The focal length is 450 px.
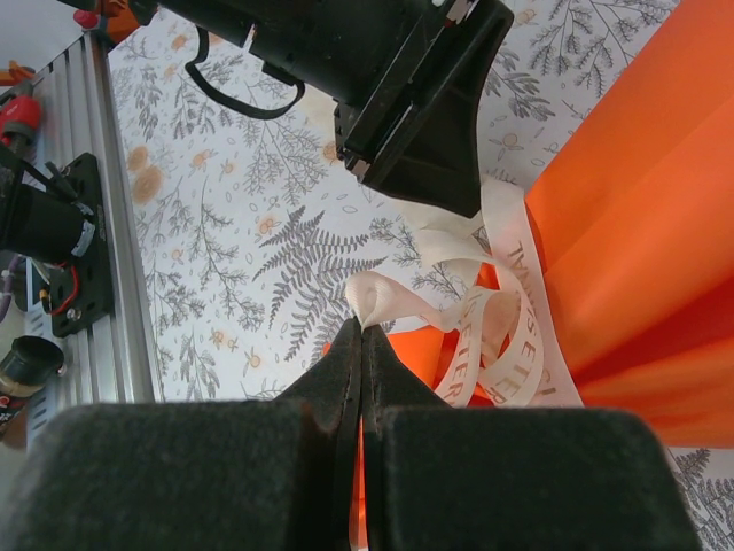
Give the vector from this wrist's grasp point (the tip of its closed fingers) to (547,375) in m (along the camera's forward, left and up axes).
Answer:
(0.039, -0.076, -0.024)

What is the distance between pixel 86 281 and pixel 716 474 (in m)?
0.488

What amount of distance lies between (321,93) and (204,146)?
127 mm

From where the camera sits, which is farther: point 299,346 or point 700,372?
point 299,346

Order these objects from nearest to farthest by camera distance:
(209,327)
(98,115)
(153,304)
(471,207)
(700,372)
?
(700,372), (471,207), (209,327), (153,304), (98,115)

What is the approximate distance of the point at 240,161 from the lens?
0.399 meters

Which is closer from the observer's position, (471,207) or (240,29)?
(240,29)

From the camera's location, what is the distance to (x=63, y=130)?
54.0 cm

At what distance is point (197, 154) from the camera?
16.76 inches

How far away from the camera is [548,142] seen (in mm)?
289

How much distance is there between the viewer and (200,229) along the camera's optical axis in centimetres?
39.5

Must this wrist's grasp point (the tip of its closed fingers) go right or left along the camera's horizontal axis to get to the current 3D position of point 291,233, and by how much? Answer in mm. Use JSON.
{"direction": "left", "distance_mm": 59}

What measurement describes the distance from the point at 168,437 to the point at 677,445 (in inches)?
8.11

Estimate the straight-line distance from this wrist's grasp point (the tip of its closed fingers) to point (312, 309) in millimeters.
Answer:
179

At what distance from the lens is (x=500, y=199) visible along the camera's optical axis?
0.781 feet

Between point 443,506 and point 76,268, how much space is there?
497mm

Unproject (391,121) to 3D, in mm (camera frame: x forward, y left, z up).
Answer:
(211, -10, 71)

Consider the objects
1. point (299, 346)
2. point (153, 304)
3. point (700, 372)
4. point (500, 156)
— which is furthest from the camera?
point (153, 304)

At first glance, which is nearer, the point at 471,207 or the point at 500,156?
the point at 471,207

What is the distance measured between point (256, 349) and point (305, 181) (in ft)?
0.447

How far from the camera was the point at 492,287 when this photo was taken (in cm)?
21.2

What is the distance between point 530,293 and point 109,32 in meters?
0.659

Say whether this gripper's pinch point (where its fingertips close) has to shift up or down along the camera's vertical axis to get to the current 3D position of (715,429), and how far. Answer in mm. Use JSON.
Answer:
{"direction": "down", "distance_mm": 39}

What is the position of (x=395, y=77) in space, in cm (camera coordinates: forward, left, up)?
(19.3, -1.1, 8.4)

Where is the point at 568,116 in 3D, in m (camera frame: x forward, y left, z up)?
(0.288, -0.128, 0.101)

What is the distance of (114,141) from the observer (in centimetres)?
49.4

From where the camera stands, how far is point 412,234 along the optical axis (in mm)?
309
